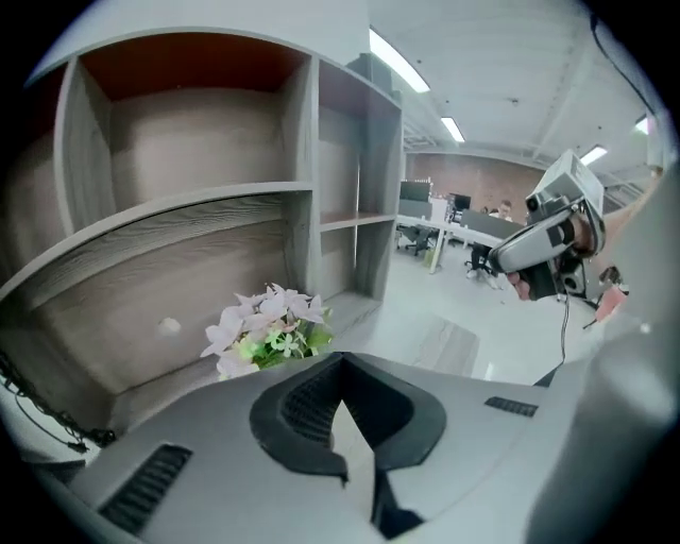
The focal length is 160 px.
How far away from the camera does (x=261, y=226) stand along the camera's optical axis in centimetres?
30.7

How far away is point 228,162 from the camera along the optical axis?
0.219 m

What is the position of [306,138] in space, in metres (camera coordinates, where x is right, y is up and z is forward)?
(-0.048, 0.192, 0.189)

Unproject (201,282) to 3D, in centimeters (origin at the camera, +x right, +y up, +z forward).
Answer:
(-27.2, -1.9, 25.7)

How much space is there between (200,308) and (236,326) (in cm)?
17.6

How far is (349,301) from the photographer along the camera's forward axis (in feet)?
1.708

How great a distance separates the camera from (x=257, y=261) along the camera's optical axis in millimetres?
328

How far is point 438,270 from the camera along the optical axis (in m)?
2.277

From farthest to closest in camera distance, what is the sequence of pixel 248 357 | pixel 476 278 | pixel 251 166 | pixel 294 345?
pixel 476 278 > pixel 251 166 > pixel 294 345 > pixel 248 357

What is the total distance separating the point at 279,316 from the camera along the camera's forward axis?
0.703 feet

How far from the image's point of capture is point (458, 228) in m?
1.656

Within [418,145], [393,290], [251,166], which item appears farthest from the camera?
[418,145]

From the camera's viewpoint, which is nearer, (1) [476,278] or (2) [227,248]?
(2) [227,248]

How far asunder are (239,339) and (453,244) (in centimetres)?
429.7

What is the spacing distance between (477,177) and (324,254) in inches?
185.59

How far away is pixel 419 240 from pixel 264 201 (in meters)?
2.896

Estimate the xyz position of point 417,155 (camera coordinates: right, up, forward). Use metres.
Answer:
(2.156, 3.276, 3.664)

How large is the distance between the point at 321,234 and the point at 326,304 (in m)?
0.219

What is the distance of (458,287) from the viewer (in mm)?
1854

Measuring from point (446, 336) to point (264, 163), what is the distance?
1.976 ft

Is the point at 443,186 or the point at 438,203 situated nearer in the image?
the point at 438,203

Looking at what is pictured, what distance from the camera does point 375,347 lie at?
0.361 metres

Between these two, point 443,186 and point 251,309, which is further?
point 443,186
